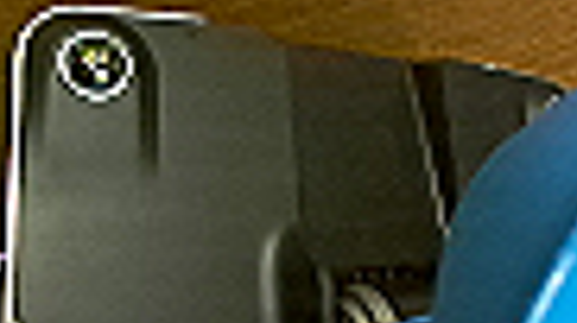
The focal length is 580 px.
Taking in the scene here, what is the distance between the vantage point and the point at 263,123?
526 millimetres

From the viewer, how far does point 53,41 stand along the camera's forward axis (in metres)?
0.475

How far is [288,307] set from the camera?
0.474 meters

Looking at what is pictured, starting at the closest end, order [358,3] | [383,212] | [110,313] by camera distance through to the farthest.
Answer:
[110,313]
[383,212]
[358,3]

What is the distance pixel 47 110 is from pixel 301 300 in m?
0.250

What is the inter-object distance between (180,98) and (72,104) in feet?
0.278

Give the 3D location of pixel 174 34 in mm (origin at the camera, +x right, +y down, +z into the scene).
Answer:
(-99, -112, 519)

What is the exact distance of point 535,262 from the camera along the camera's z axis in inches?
5.36

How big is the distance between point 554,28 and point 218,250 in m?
0.793

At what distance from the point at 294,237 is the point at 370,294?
0.090 meters

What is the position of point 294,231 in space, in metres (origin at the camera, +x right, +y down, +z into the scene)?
(0.006, 0.061, 0.501)

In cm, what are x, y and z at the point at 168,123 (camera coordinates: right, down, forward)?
(-10.0, -3.2, 49.7)

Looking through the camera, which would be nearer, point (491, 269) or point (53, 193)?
point (491, 269)

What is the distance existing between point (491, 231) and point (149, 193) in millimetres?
354

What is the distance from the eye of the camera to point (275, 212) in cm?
50.3

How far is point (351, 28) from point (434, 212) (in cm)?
37.2

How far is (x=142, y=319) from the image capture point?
1.464ft

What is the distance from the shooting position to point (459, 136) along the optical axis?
0.629 metres

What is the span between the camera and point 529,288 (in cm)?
12.9

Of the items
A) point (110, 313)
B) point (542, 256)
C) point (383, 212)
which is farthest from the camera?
point (383, 212)

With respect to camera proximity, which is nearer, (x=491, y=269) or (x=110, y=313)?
(x=491, y=269)

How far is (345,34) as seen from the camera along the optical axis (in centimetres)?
87.8

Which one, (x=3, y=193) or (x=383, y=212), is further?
(x=383, y=212)
